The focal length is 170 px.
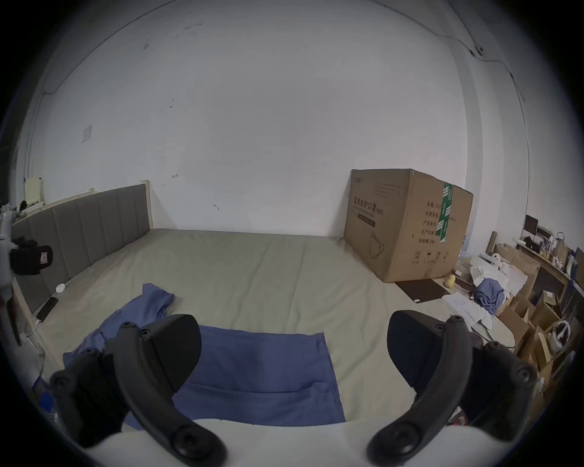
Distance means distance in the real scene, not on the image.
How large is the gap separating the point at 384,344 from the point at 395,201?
55.1cm

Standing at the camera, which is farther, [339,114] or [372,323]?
[339,114]

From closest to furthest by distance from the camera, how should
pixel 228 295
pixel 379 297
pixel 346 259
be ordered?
pixel 228 295
pixel 379 297
pixel 346 259

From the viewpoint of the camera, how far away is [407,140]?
1.028 metres

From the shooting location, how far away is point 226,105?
898 millimetres

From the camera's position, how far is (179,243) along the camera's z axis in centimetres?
88.4

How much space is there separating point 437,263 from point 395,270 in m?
0.289

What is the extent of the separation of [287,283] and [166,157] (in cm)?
121.2

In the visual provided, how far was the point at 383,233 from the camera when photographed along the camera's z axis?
72.7cm

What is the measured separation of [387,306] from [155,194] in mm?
1581

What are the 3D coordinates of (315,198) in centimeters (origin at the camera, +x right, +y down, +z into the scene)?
(16.3, -24.2, 115.7)

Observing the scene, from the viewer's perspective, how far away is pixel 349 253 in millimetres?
963

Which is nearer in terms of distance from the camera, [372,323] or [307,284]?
[372,323]

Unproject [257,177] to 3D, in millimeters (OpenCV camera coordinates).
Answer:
(-224, -369, 1084)

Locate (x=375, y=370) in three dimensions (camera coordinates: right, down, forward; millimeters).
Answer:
(198, 322, 294)

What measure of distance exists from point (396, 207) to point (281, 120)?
86.7 cm

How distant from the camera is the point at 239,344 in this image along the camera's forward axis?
1.165 ft

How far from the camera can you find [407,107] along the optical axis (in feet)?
3.054

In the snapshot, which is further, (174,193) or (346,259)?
(174,193)

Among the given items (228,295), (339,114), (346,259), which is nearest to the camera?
(228,295)

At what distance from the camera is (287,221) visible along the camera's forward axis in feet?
3.906

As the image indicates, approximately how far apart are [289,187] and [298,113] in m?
0.509

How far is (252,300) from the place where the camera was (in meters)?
0.525
